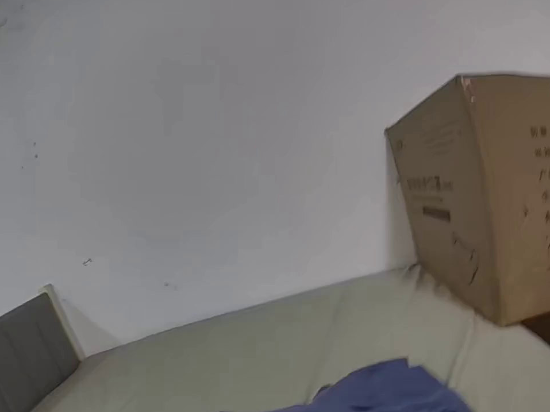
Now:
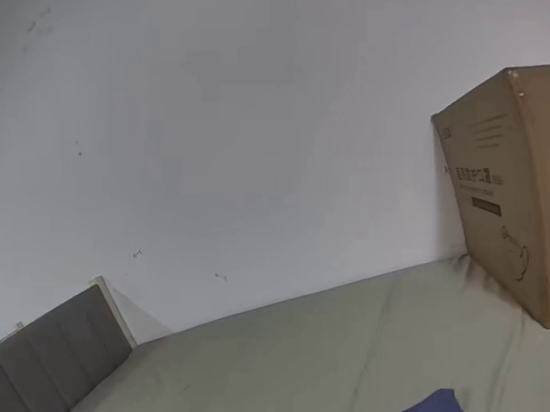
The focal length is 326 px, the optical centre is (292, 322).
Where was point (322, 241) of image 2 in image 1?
[274, 251]
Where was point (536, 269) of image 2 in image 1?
[486, 270]
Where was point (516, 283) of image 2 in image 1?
[466, 287]
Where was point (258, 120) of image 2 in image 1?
[215, 129]
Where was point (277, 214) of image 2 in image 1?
[229, 223]
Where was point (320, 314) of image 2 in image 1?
[271, 323]
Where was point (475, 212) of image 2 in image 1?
[425, 221]
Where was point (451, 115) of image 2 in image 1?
[404, 127]
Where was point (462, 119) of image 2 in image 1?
[414, 129]
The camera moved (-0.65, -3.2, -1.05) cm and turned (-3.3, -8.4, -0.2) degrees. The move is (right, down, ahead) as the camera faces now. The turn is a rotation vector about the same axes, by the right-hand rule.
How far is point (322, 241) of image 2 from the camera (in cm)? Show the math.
Same point in image 1: (274, 251)
Lens distortion: small
Corrected for the turn = (274, 251) rotated by (3.3, 8.4, 0.2) degrees = (322, 231)
Parallax in y = 231 - 241 = -10 px
Pixels from centre = 231 - 322 = -91 px
Depth = (focal length · move down - pixels from centre · move ahead) / parallax = (326 · (-3.2) - (-91) · (-1.05)) / (-10) = (-1043.2 - 95.55) / (-10) = -1138.75 / (-10) = 113.9 cm
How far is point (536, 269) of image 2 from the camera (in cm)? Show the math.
Same point in image 1: (486, 270)
Lens distortion: too large to triangulate
Estimated depth ≈ 52.8 cm
